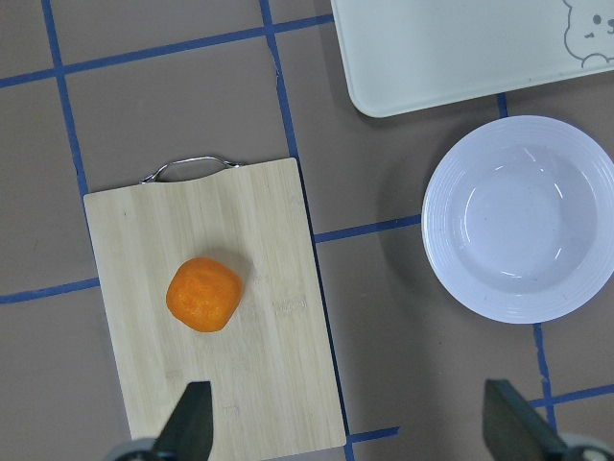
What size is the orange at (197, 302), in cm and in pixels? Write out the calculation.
Physical size ≈ 6.9 cm
Edge pixels: (185, 324), (221, 264)
Size in the image = √((221 - 185)² + (324 - 264)²) = 70 px
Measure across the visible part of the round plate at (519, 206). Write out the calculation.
Physical size ≈ 22.1 cm
Edge pixels: (518, 116), (518, 323)
Size in the image = 323 - 116 = 207 px
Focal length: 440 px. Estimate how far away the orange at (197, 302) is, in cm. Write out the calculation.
Depth = focal length · physical size / size in the image = 440 · 6.9 / 70 = 43.4 cm
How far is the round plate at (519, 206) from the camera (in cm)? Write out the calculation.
Depth = focal length · physical size / size in the image = 440 · 22.1 / 207 = 47.0 cm
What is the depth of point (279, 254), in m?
0.502
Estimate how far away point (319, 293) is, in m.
0.506
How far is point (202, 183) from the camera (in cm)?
49.8
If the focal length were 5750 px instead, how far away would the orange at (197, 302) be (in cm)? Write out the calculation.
Depth = focal length · physical size / size in the image = 5750 · 6.9 / 70 = 566.8 cm
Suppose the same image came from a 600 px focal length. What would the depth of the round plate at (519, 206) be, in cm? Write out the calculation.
Depth = focal length · physical size / size in the image = 600 · 22.1 / 207 = 64.1 cm
